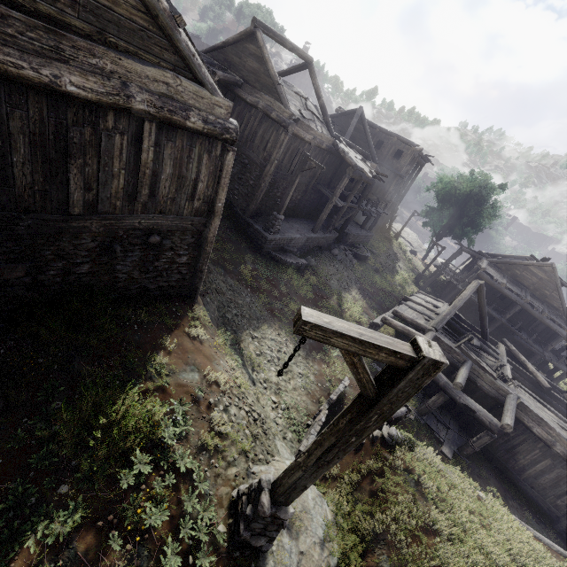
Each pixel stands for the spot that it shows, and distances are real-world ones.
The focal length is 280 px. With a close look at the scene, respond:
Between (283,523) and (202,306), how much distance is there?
710 centimetres

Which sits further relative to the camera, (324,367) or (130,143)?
(324,367)

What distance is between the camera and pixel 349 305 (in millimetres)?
18703

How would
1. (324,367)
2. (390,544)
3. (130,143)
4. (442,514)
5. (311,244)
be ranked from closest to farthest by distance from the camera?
(130,143)
(390,544)
(442,514)
(324,367)
(311,244)

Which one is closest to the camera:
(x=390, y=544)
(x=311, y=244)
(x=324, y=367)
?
(x=390, y=544)

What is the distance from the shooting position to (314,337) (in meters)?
2.54

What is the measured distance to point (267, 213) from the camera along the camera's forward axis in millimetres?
18922

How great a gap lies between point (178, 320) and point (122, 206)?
11.2ft

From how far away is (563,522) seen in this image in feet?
42.4

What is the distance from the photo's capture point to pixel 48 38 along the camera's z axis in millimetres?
4016

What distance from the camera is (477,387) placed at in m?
14.6

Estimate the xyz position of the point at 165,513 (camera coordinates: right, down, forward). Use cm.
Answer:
(-180, 350, 431)

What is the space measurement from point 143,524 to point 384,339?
15.8 ft

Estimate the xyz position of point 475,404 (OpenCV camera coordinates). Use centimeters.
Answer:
(876, 553, 1295)

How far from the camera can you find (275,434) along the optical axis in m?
8.40

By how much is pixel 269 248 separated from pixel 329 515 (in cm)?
1315

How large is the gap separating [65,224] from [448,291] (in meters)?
33.8

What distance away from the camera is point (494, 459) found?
14.3 m

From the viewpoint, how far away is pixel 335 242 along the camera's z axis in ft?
79.9

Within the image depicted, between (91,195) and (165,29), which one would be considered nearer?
(165,29)

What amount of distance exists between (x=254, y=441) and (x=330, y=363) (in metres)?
7.49

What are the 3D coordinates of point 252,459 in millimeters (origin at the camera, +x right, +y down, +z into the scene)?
(-695, 3887, 6266)

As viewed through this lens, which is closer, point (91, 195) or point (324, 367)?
point (91, 195)
